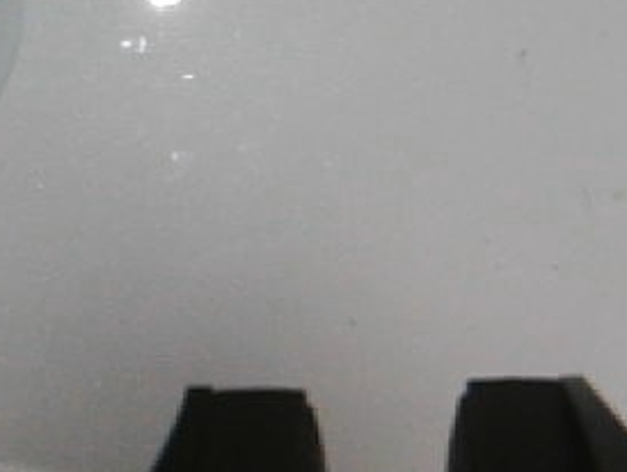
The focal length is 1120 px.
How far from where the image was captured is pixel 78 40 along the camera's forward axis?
1.349 feet

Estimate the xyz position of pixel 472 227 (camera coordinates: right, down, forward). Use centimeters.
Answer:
(5.5, -0.3, 38.5)

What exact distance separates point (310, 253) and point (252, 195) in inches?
1.13

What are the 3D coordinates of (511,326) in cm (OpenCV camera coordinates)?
(6.6, 3.0, 37.3)

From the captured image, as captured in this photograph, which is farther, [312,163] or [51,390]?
[312,163]

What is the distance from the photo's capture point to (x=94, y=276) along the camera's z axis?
38.0 cm

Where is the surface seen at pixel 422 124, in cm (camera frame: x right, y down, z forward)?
(3.9, -4.0, 39.9)

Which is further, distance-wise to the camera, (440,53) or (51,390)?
(440,53)

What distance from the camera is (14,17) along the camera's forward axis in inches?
16.31

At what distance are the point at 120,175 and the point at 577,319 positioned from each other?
0.163 m

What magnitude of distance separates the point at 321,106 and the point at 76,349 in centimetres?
11.8

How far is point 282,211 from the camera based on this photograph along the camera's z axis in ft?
1.271

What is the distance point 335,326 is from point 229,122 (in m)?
0.083

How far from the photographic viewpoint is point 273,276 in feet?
1.246

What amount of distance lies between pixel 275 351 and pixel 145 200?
70 mm

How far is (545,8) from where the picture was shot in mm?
415

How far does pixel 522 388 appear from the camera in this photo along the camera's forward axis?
0.111m

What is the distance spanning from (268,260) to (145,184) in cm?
5.1

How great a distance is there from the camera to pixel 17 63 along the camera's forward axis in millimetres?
408

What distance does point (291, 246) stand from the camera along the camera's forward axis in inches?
15.09
